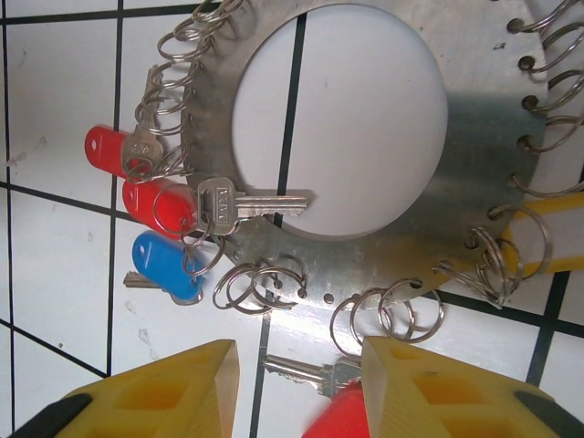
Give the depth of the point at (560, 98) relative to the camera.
10.5 centimeters.
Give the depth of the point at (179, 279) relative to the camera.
17.2 centimeters.
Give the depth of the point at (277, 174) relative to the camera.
14.9 centimeters.
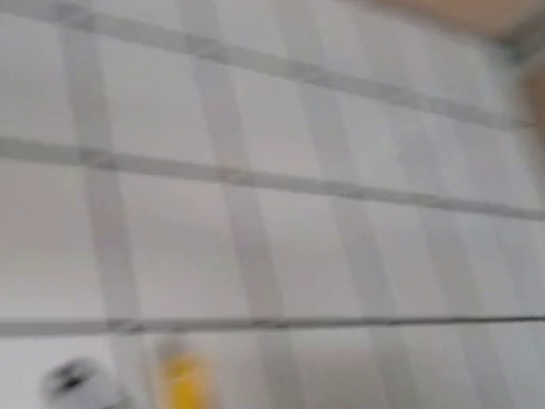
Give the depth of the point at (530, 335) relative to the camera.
58.9 centimeters.
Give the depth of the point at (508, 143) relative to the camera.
71.1 centimeters.
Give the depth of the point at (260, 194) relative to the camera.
46.2 centimeters.
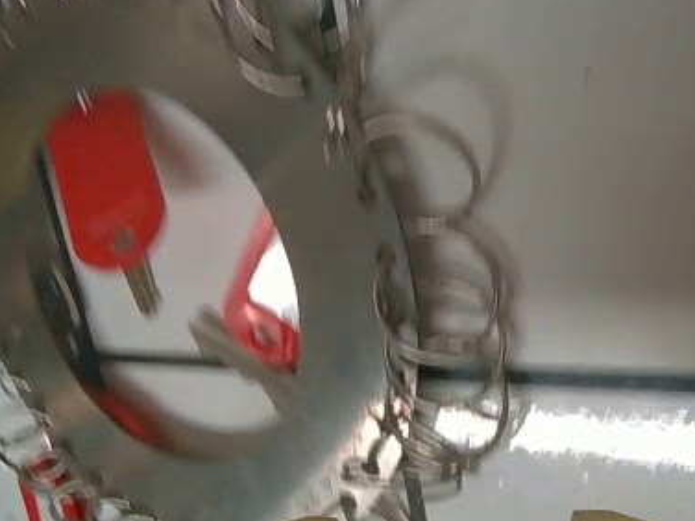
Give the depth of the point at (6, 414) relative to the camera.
24.5 centimeters.
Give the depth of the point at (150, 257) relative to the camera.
18.1 centimeters.
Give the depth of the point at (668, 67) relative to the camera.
10.0 centimeters.
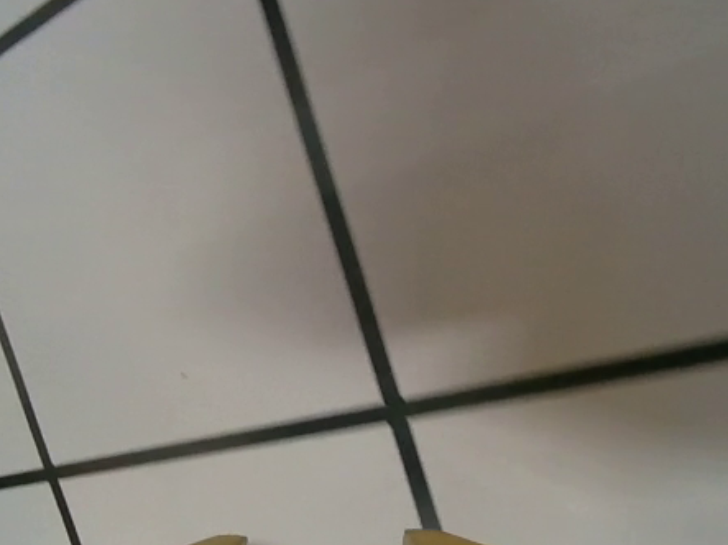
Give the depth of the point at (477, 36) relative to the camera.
10.7 centimeters.
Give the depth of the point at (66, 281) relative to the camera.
14.8 centimeters.
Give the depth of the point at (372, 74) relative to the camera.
11.4 centimeters.
